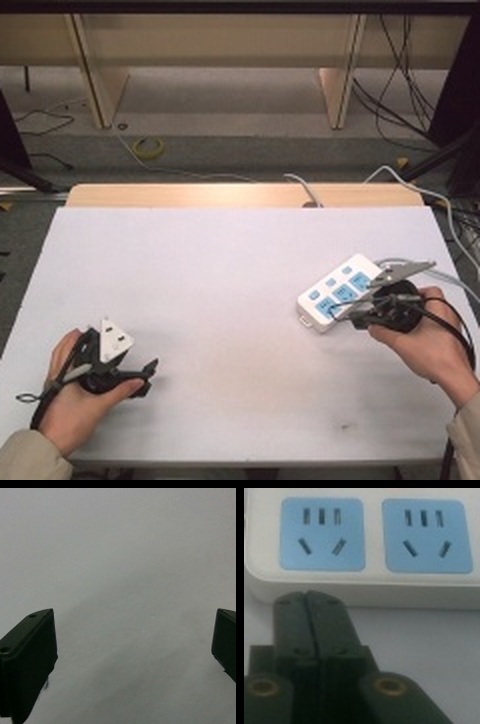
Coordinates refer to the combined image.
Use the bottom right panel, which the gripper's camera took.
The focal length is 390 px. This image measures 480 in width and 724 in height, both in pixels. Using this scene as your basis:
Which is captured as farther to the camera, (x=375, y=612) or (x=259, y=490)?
(x=375, y=612)

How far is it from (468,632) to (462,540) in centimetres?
4.3

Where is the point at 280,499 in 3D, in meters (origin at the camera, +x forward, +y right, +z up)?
(0.162, -0.035, 0.046)

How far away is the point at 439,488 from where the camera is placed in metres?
0.18

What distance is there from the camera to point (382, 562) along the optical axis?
16.0cm

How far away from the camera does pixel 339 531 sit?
162mm

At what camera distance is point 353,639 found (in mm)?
89

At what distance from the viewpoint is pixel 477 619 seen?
7.56 inches

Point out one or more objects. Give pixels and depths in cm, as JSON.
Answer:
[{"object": "power strip", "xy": [437, 524], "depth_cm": 17.0}]

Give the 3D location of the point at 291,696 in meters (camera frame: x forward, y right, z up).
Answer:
(0.069, -0.013, -0.016)

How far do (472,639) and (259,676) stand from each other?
132mm

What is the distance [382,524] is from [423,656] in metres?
0.06

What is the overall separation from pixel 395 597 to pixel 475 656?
4.6cm

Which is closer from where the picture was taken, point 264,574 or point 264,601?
point 264,574

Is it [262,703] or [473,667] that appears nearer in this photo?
[262,703]

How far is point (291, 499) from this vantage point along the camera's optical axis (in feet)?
0.54

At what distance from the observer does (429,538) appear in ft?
0.55

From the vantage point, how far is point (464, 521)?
0.17 m
